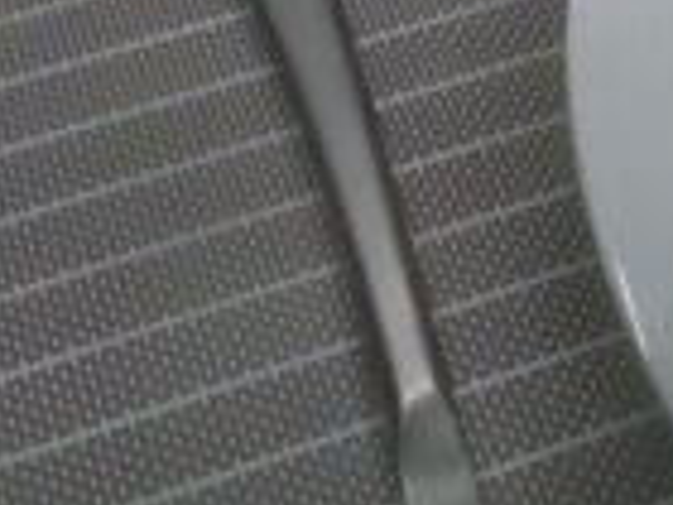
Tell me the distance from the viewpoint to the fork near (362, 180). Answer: 174 mm
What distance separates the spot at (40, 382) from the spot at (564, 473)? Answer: 82 mm
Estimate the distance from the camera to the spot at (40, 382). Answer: 164 mm
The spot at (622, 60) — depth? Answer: 153 mm
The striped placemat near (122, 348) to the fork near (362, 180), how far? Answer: 48 mm
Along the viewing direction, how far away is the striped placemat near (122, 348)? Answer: 167 mm
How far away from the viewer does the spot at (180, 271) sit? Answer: 171 mm
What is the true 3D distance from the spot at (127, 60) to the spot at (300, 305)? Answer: 54 mm
